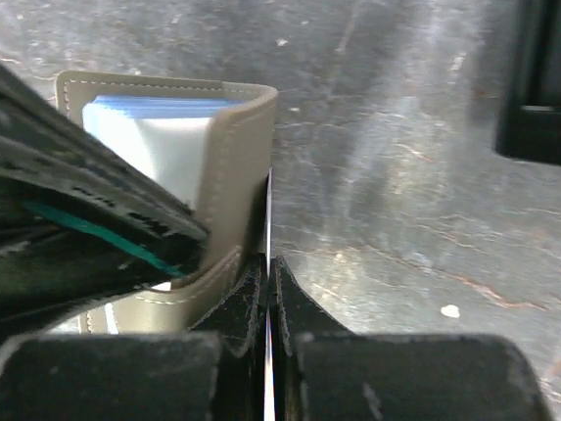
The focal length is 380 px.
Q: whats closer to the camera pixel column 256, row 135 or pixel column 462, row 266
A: Pixel column 256, row 135.
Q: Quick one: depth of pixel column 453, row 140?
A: 15.0 centimeters.
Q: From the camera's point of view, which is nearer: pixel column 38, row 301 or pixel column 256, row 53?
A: Pixel column 38, row 301.
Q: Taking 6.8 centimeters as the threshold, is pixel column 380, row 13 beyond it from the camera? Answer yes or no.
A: Yes.
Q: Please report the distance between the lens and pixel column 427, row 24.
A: 14.0 centimeters.
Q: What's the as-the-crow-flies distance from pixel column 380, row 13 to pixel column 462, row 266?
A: 10.8 centimeters.
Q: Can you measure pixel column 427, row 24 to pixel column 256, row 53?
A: 6.4 centimeters.
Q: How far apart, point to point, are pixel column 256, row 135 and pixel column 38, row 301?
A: 6.3 centimeters.
